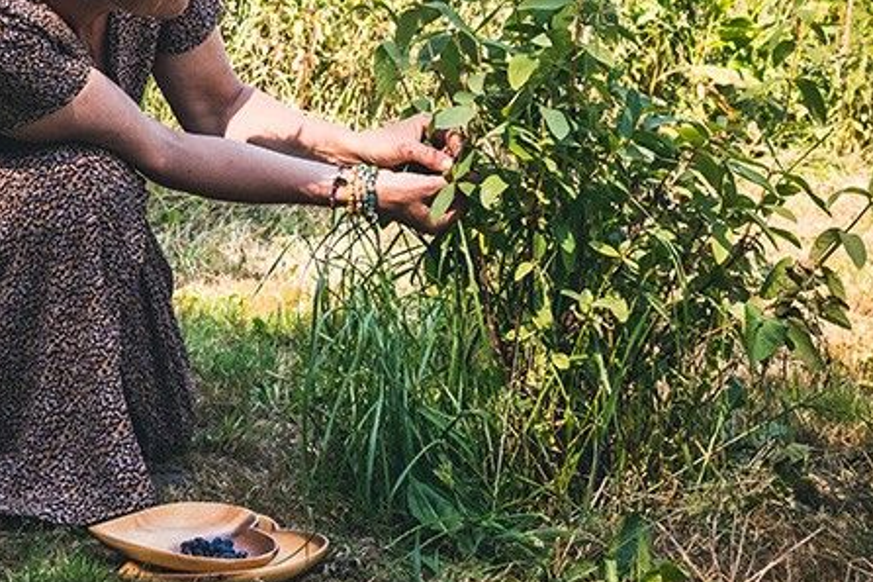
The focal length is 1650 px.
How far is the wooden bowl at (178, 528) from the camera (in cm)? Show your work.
Edges: (88, 530), (275, 529)
Physical size ≈ 30.3 cm
Size in the image = sqrt((275 - 88)^2 + (530 - 529)^2) = 187 px
Depth = focal length * physical size / size in the image = 1650 * 30.3 / 187 = 267.4 cm
